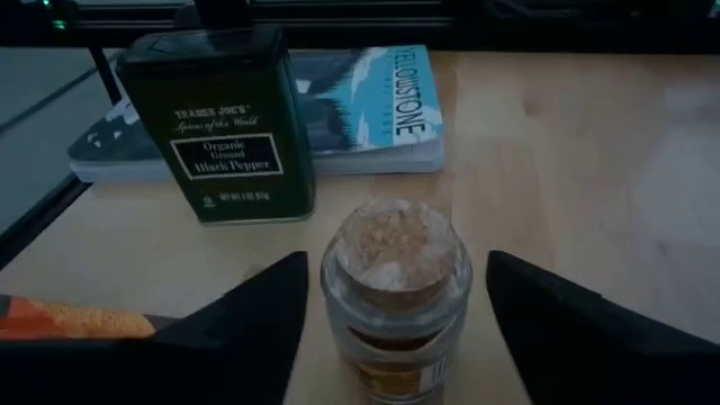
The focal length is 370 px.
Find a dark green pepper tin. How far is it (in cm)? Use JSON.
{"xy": [219, 125], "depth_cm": 14.5}
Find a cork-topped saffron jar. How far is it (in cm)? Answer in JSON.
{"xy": [394, 295], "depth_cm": 8.1}
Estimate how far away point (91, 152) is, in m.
0.213
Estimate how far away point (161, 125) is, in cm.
14.3
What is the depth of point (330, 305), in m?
0.094
